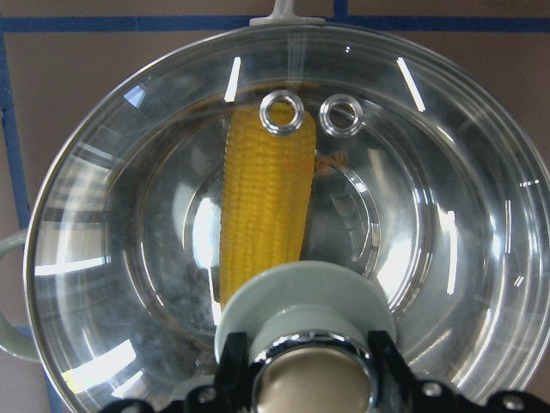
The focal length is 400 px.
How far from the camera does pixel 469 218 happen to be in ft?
0.71

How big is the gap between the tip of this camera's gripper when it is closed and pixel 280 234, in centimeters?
7.5

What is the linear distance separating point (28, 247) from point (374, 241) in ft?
0.68

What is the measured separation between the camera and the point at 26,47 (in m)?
0.27

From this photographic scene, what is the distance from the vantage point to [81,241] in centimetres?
18.5

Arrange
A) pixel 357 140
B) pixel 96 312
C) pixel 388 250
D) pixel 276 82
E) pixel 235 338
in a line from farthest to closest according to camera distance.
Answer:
pixel 388 250
pixel 357 140
pixel 96 312
pixel 276 82
pixel 235 338

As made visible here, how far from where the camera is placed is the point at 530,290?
0.19m

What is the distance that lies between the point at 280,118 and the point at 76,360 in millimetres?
155

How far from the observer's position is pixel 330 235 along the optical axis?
283 millimetres

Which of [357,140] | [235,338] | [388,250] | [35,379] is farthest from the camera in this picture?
[35,379]

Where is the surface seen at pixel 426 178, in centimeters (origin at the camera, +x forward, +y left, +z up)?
(23.9, -8.8, 1.5)

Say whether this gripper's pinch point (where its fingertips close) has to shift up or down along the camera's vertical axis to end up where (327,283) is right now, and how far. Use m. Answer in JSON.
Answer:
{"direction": "up", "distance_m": 0.031}

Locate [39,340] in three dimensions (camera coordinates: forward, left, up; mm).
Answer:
(178, 109, -62)

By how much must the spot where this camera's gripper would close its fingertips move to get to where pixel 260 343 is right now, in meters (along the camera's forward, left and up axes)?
(-0.030, 0.017, 0.014)

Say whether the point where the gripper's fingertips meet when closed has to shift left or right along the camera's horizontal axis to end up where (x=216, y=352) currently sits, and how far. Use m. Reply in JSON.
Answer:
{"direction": "left", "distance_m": 0.034}

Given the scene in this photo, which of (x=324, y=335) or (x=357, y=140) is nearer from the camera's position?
(x=324, y=335)

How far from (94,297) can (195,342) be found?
9.2cm

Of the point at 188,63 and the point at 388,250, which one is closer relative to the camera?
the point at 188,63

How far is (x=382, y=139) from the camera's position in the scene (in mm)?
238

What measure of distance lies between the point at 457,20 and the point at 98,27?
0.827 feet

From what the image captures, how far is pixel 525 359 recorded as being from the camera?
194 millimetres

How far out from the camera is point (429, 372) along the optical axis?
0.758 feet

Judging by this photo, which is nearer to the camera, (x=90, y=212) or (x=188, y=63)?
(x=188, y=63)

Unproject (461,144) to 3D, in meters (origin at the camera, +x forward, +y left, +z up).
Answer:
(0.186, -0.085, 0.028)

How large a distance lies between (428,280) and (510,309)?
0.06m

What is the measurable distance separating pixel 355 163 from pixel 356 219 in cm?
4.2

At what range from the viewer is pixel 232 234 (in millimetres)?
223
